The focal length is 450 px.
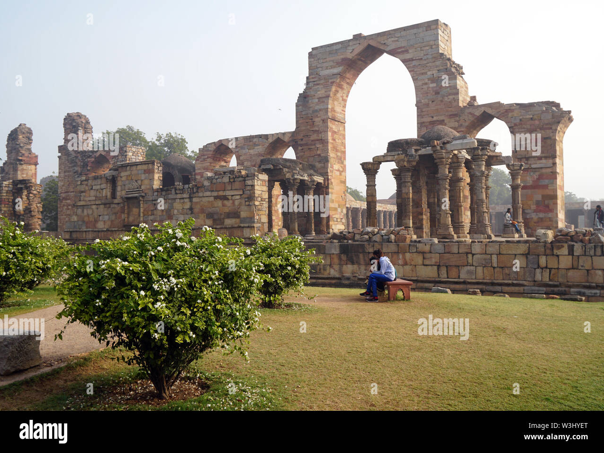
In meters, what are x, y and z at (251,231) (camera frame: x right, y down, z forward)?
(-1.52, 0.15, 13.48)

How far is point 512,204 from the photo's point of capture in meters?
15.1

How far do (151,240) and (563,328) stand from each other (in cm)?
503

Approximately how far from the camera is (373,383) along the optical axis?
12.0ft

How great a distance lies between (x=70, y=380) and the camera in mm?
3853

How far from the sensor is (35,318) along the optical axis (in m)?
6.15

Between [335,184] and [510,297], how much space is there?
42.5 ft

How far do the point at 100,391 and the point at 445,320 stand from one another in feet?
14.0

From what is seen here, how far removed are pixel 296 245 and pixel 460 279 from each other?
14.3ft

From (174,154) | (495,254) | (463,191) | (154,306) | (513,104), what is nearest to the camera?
(154,306)

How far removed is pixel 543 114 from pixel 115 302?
17639mm

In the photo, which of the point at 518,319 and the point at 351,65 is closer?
the point at 518,319

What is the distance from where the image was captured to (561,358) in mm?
4292

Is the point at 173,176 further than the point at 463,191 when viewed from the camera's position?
Yes

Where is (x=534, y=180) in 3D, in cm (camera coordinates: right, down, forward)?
(871, -173, 1684)

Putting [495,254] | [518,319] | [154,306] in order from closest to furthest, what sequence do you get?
[154,306] → [518,319] → [495,254]

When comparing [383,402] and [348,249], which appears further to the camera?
[348,249]

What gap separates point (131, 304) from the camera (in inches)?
118

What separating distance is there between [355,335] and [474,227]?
1026 centimetres

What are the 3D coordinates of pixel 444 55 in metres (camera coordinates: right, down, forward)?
(5.69, -6.84, 17.96)

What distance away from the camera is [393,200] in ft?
142

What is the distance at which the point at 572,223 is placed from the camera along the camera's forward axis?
36.0 metres

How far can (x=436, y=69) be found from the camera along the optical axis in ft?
59.0
